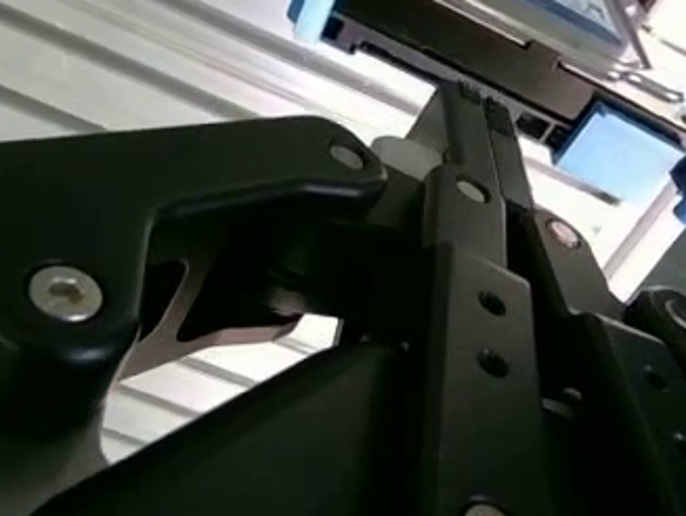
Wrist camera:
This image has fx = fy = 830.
the surface at (487, 116) distance from lens (centimeters) ... 15.2
point-to-point distance the surface at (336, 55)–the surface at (634, 97) (centimeters) ... 18.7
camera range to the surface at (336, 55) (centimeters) ... 36.2
